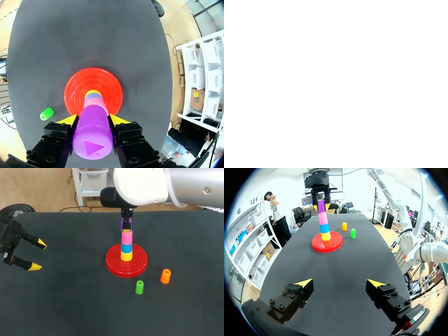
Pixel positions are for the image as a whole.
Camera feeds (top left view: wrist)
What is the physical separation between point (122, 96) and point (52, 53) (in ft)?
0.857

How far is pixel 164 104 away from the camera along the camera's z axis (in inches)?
13.03

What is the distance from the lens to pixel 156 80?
31.7cm

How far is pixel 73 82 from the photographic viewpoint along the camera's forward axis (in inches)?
9.59

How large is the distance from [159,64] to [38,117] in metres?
0.475

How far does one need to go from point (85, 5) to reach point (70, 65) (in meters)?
0.242

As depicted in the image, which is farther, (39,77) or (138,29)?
(138,29)

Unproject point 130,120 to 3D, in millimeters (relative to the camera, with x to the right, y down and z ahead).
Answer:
(66, 126, 306)

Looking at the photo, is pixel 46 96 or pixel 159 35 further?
pixel 159 35

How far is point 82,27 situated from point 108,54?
125mm

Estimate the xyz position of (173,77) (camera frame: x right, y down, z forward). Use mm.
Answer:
(964, -92, 1262)

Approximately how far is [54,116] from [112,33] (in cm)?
33.1

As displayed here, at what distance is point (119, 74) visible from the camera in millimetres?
289

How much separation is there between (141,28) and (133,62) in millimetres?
142

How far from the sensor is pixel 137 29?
0.295m

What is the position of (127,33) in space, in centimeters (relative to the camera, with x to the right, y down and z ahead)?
(5.8, -17.1, 28.8)

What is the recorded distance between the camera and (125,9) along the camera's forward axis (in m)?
0.283

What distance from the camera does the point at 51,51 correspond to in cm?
24.3

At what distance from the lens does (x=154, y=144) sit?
1.113 feet

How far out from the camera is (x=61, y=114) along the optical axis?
0.851 feet

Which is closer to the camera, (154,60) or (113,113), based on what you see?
(113,113)
